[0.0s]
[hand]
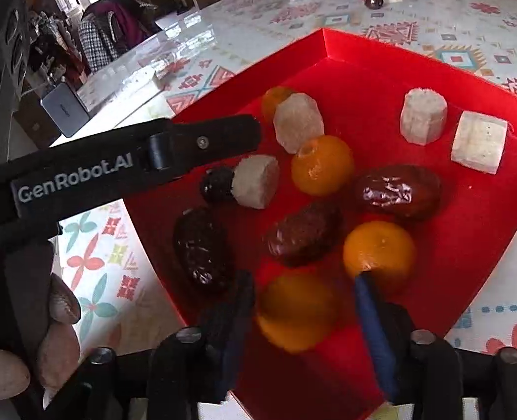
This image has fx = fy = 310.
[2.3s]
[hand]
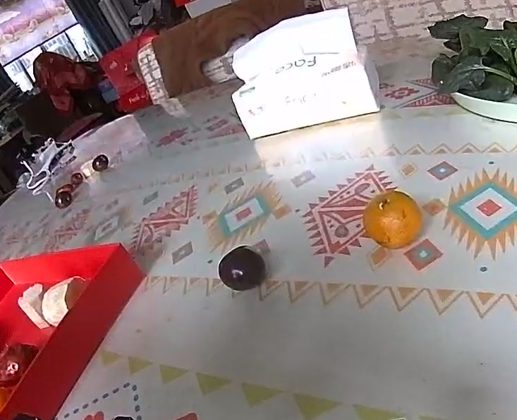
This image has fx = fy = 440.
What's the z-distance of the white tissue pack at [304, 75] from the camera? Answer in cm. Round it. 41 cm.
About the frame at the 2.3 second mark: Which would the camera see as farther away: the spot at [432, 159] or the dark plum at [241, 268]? The spot at [432, 159].
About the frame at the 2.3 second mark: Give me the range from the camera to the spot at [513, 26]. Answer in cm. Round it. 33 cm.
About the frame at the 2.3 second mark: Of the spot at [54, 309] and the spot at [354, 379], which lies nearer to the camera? The spot at [354, 379].
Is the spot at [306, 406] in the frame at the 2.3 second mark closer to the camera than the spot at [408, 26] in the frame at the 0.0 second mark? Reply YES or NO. YES.
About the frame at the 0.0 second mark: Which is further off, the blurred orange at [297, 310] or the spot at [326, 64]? The spot at [326, 64].
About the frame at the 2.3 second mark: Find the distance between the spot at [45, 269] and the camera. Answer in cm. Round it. 38 cm.
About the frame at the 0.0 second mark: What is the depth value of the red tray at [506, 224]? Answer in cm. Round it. 13 cm.
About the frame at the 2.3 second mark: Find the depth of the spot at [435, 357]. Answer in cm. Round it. 17 cm.
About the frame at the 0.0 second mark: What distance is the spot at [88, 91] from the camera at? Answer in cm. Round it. 51 cm.
